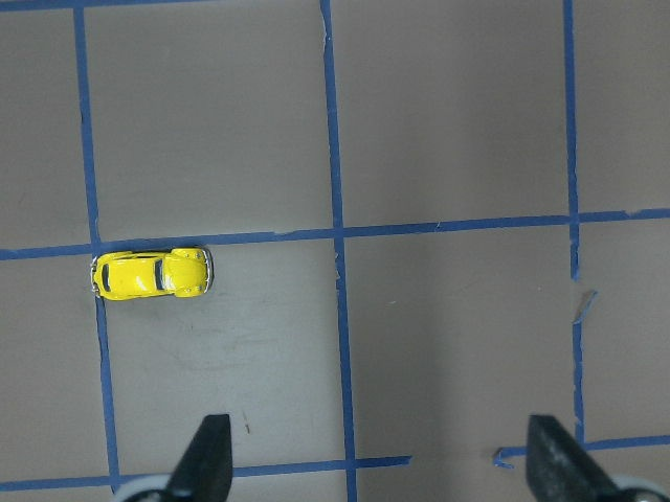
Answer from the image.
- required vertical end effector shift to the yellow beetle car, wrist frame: 0.5 cm up
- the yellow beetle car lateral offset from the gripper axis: 16.3 cm left
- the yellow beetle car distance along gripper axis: 30.0 cm
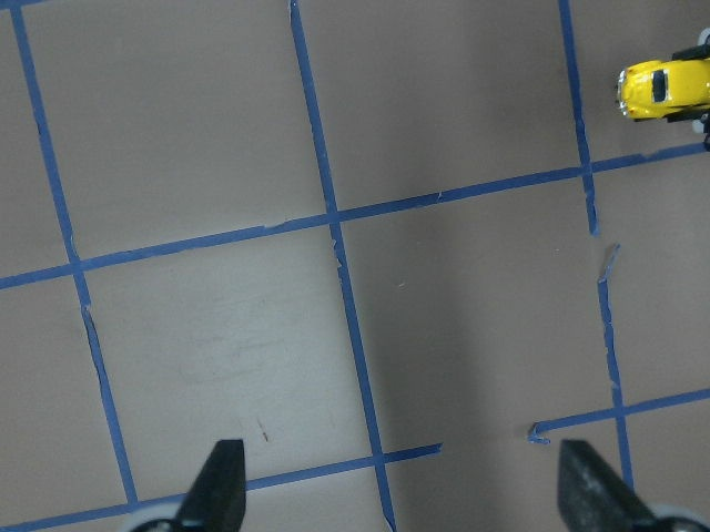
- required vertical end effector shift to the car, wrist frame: 17.0 cm up
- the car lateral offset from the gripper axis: 22.1 cm right
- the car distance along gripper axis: 26.9 cm
